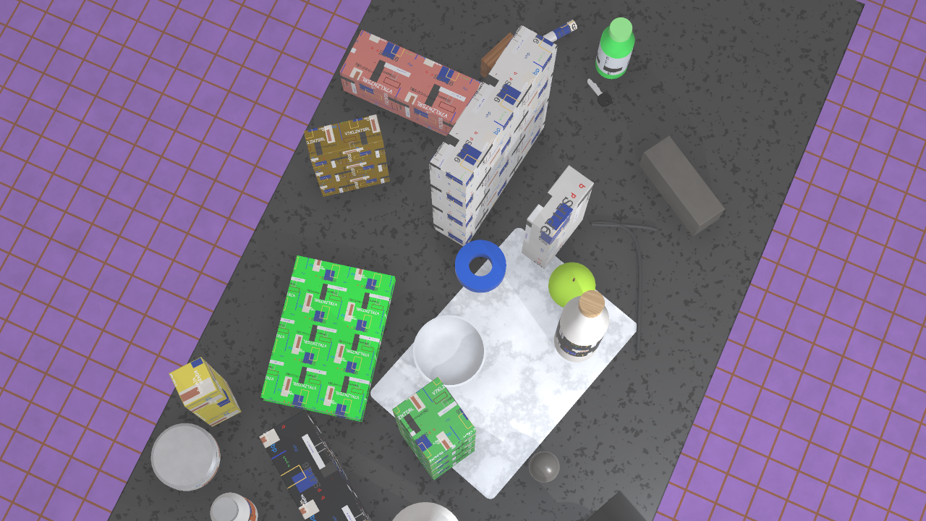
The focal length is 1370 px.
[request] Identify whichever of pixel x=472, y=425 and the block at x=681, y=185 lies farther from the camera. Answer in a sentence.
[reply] The block at x=681, y=185 is the more distant one.
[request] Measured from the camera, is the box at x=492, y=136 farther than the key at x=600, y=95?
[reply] No.
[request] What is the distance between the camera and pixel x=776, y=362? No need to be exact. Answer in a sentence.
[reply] I'd say 2.6 meters.
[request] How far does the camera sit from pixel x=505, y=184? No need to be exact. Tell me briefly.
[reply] 1.9 meters.
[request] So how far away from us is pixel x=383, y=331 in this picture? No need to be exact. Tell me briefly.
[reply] 1.8 meters from the camera.
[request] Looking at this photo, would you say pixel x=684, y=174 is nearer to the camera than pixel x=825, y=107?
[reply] Yes.
